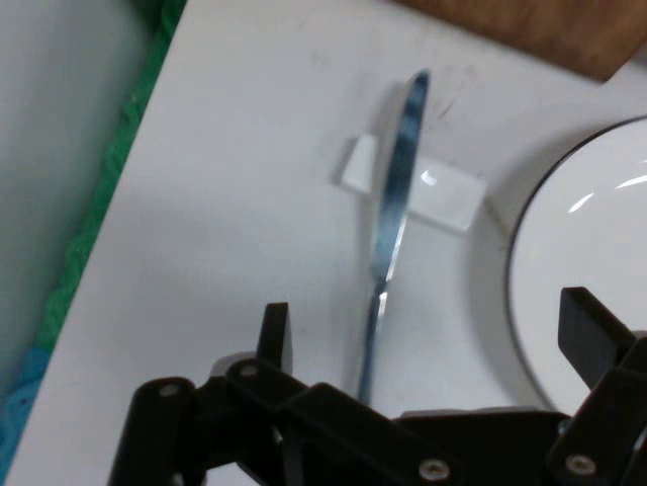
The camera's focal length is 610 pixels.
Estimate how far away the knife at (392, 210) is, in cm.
33.9
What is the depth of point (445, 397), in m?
0.324
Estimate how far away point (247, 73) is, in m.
0.362
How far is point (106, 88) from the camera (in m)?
0.595
